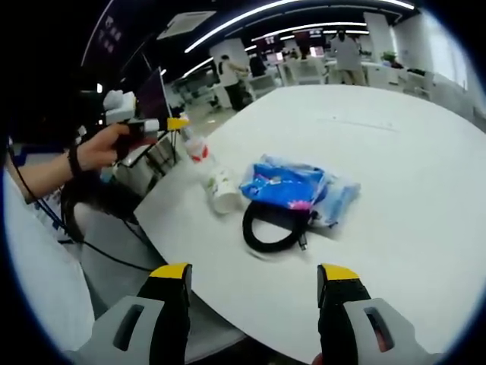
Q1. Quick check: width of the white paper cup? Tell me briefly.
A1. Looks like 55 millimeters.

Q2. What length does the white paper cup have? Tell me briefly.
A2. That's around 93 millimeters.

